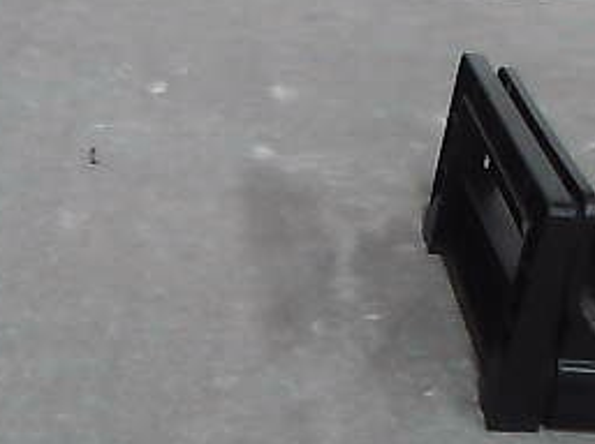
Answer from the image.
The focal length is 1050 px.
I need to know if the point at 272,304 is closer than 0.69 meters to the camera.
Yes.

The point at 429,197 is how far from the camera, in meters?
0.463 meters.

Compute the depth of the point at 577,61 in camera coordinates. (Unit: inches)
25.1 inches.

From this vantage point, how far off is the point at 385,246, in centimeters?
42.1 centimeters.

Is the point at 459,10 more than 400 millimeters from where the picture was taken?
Yes.

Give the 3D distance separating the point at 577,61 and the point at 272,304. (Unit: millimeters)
340 millimeters.

